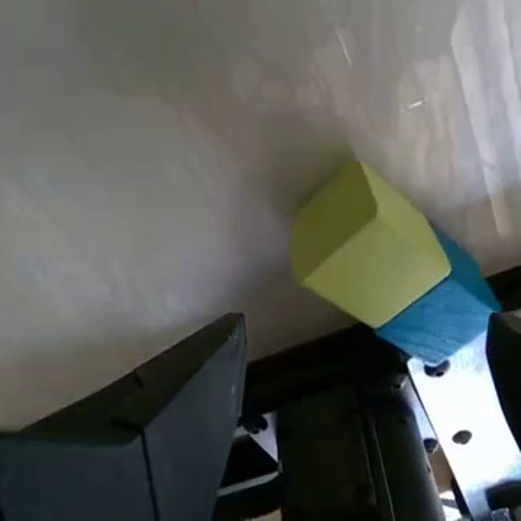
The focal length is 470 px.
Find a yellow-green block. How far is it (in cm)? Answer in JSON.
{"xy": [371, 242], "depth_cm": 11.6}
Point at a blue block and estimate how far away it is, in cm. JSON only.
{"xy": [447, 313], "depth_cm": 13.9}
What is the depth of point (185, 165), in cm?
13.2
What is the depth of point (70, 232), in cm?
14.1
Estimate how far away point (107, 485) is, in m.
0.05
